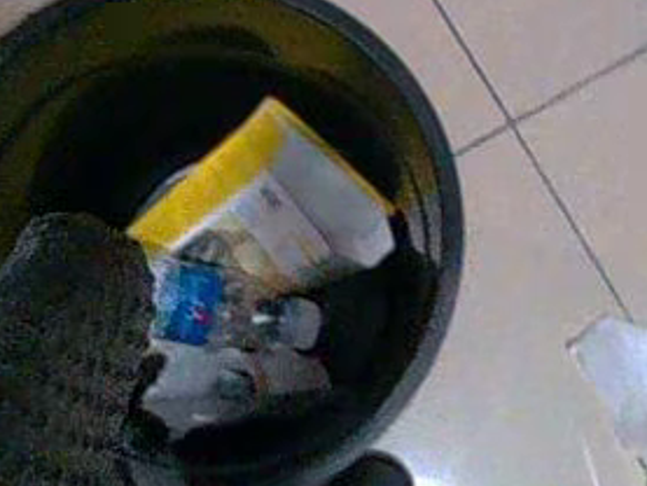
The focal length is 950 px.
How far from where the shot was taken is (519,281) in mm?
641

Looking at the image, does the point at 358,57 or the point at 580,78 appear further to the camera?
the point at 580,78

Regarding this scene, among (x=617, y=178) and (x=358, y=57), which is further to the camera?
(x=617, y=178)

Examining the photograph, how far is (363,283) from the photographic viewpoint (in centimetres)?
59.2

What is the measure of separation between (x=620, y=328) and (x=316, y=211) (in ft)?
0.750

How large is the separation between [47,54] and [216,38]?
97 millimetres

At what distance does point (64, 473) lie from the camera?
82mm

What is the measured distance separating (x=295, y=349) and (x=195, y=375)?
0.060 m

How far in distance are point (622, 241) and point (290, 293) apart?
23.5 cm

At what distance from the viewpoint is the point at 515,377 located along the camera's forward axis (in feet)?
2.074

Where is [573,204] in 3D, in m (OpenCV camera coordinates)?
(0.174, -0.027, 0.645)

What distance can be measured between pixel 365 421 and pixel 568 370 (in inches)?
8.51

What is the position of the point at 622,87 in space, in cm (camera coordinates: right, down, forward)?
(21.3, -11.1, 65.3)

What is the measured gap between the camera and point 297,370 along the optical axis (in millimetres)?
570

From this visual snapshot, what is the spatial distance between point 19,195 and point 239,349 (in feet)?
0.496

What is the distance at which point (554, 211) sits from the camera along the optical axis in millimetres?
646

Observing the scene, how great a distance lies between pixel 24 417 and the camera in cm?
7.6

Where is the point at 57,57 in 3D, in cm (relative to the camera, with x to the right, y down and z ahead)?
(-13.3, -9.4, 48.2)

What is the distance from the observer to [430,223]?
18.67 inches

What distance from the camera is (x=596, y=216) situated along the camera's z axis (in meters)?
0.643
